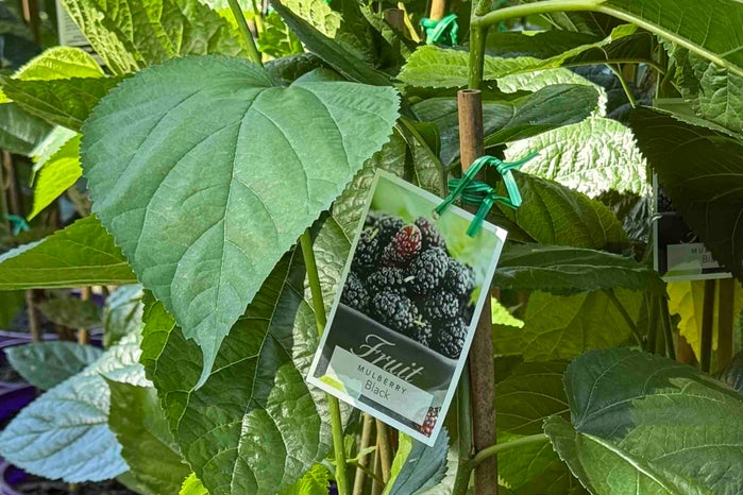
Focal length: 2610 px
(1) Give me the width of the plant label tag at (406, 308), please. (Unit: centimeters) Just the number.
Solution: 6.5
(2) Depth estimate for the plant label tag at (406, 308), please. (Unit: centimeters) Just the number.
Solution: 120.9
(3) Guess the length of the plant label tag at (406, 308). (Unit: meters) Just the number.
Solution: 0.107
